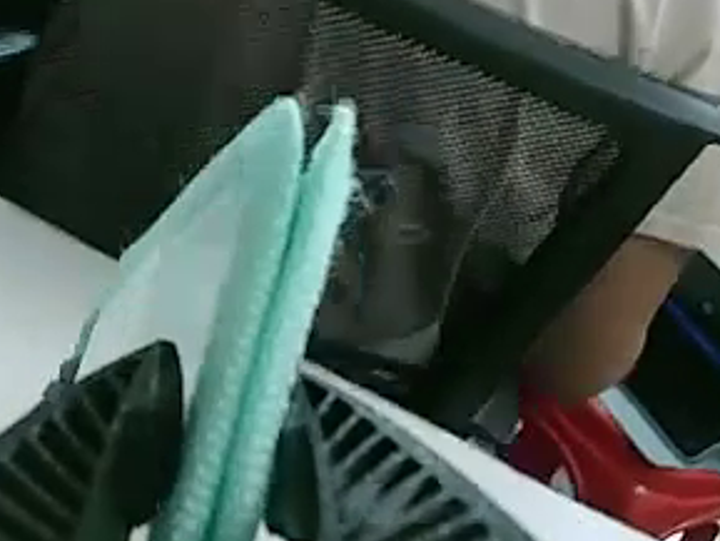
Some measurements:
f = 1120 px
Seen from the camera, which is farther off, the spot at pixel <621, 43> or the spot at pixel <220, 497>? The spot at pixel <621, 43> is deeper.
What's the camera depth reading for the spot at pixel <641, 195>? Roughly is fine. The camera is 62 cm from the spot at pixel <641, 195>.
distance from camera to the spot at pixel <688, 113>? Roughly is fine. I'd estimate 59 cm.
